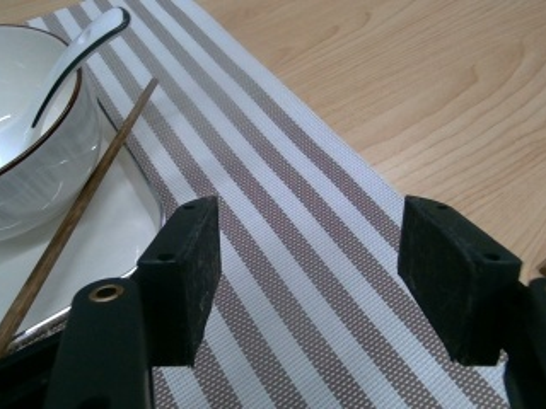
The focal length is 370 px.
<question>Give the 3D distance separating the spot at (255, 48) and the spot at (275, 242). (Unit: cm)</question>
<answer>16</answer>
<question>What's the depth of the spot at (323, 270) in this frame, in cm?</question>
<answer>19</answer>
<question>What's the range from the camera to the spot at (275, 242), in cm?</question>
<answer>20</answer>
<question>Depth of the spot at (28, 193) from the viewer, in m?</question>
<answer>0.15</answer>
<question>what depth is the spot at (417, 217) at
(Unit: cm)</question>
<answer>9</answer>
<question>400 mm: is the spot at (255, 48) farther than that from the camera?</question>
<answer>No.</answer>
